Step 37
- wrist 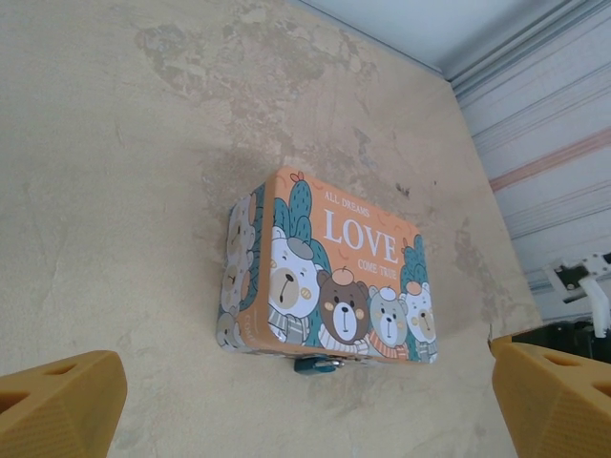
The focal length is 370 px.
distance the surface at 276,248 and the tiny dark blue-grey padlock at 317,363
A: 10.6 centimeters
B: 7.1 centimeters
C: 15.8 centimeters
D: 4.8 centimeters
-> A
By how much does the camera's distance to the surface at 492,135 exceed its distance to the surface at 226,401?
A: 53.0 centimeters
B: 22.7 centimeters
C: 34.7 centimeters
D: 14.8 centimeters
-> A
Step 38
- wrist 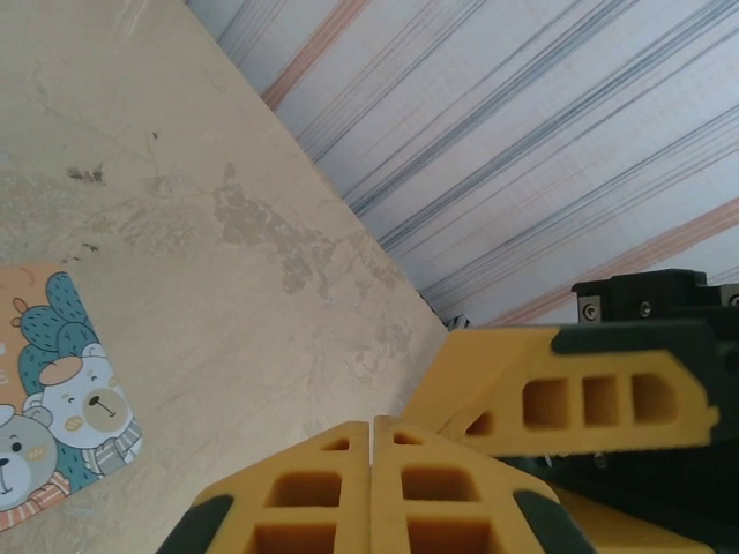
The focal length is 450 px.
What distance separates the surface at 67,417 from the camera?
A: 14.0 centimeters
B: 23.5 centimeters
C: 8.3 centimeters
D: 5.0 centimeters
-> B
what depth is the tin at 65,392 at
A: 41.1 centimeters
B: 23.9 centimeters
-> B
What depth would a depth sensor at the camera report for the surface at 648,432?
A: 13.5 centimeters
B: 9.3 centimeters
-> B
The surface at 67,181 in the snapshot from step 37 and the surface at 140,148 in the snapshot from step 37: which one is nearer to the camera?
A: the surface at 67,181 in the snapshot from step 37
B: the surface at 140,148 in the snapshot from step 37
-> A
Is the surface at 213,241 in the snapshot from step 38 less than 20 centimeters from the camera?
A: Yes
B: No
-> B
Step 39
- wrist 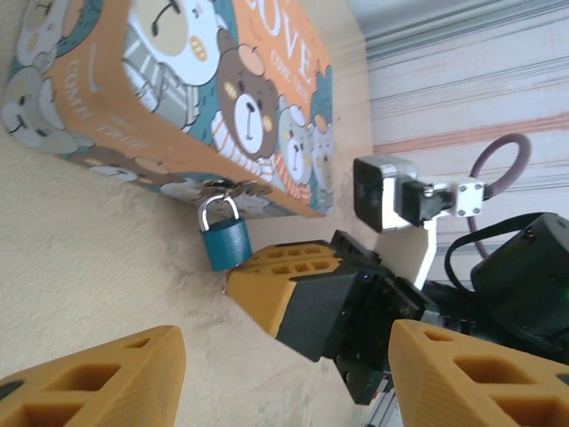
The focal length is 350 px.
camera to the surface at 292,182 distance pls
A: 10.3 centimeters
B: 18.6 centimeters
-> B
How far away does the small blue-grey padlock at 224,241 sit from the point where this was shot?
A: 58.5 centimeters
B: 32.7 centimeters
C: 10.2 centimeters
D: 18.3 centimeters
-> D
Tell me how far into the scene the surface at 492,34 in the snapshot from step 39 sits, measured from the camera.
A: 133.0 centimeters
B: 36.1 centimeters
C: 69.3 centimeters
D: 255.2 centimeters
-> C
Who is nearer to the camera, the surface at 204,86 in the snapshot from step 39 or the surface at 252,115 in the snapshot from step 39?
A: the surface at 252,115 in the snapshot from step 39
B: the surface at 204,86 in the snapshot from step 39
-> B
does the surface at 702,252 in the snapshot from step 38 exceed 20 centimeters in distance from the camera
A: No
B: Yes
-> B
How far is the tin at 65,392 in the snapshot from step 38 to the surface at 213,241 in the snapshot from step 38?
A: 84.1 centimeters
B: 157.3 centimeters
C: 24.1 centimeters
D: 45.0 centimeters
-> C
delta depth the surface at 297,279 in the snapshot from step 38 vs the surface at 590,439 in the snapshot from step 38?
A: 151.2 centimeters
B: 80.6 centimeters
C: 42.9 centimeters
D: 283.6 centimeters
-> C
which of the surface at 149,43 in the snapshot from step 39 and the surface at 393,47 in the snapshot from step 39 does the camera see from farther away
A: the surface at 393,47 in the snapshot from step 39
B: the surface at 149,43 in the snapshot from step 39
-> A
